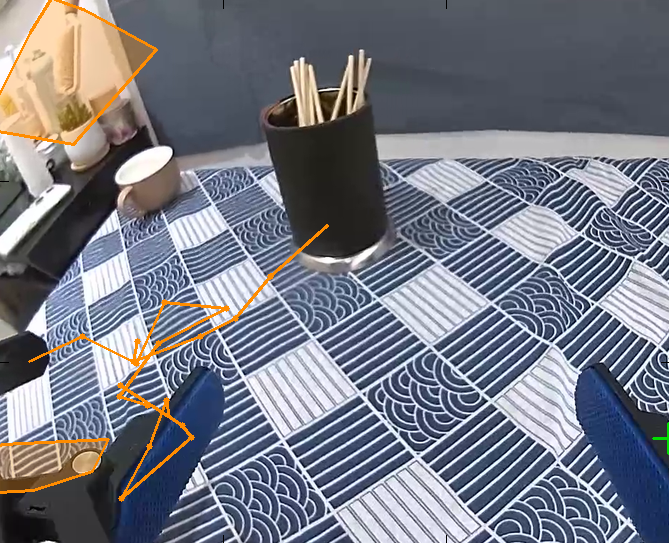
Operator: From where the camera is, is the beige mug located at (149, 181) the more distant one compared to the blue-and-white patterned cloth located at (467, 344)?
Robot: Yes.
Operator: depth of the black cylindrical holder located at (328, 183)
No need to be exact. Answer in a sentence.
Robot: The black cylindrical holder located at (328, 183) sits about 40 cm away.
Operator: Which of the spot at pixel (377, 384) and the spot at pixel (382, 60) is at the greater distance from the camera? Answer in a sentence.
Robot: It's the spot at pixel (382, 60).
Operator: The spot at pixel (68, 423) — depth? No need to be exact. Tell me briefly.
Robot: Roughly 38 cm from the viewpoint.
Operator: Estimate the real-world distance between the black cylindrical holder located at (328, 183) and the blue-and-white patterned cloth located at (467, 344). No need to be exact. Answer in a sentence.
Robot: I'd say 19 cm.
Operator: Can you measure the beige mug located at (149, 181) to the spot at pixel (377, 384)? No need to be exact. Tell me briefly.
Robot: Close to 44 cm.
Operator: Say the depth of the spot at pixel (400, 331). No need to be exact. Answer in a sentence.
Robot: It's 39 cm away.
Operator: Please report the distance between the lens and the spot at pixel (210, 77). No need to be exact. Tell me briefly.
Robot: Roughly 64 cm from the viewpoint.
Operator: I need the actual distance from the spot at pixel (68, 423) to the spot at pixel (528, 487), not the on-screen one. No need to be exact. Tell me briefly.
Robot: Approximately 43 cm.
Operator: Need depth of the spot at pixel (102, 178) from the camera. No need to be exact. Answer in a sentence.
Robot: Its depth is about 65 cm.
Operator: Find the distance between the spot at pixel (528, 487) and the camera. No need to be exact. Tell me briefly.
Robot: Somewhere near 26 cm.
